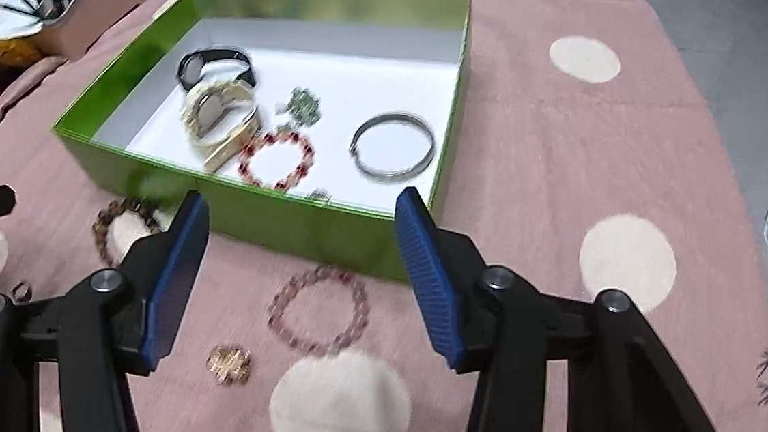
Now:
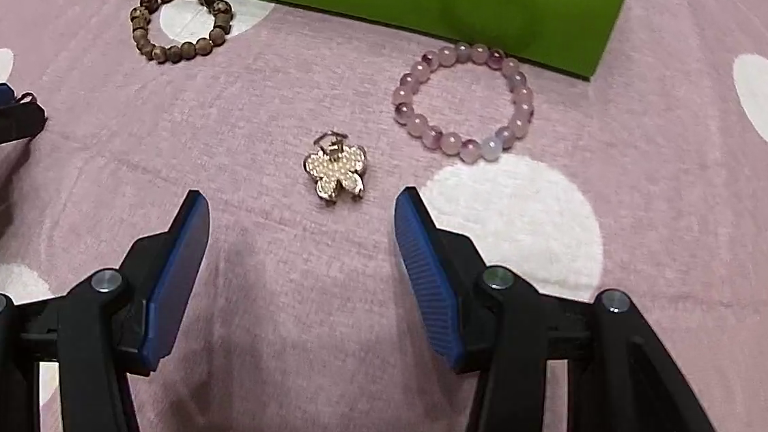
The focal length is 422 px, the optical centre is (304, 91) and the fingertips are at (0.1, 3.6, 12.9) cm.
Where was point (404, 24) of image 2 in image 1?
[285, 249]
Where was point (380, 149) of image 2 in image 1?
[259, 348]
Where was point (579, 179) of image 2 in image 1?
[398, 368]
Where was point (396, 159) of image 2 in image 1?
[269, 354]
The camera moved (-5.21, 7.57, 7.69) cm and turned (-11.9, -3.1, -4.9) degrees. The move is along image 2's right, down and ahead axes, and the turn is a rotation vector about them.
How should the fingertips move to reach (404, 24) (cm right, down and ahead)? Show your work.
Match in image 1: (285, 249)
Lens distortion: too large to triangulate
Depth by eye ~ 18.6 cm
Right of the camera = (x - centre x) * depth / focal length = (404 - 304) * 18.6 / 422 = 4.4 cm
Down from the camera = (y - centre y) * depth / focal length = (24 - 91) * 18.6 / 422 = -3.0 cm
From the fingertips = (right, down, depth) - fingertips = (4.4, -3.0, 18.6) - (0.1, 3.6, 12.9) = (4.3, -6.6, 5.7) cm
Between the fingers? no
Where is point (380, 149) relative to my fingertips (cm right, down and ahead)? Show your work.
Match in image 1: (259, 348)
Lens distortion: too large to triangulate
Depth by eye ~ 15.4 cm
Right of the camera = (x - centre x) * depth / focal length = (380 - 304) * 15.4 / 422 = 2.8 cm
Down from the camera = (y - centre y) * depth / focal length = (149 - 91) * 15.4 / 422 = 2.1 cm
From the fingertips = (right, down, depth) - fingertips = (2.8, 2.1, 15.4) - (0.1, 3.6, 12.9) = (2.7, -1.5, 2.5) cm
Between the fingers? no
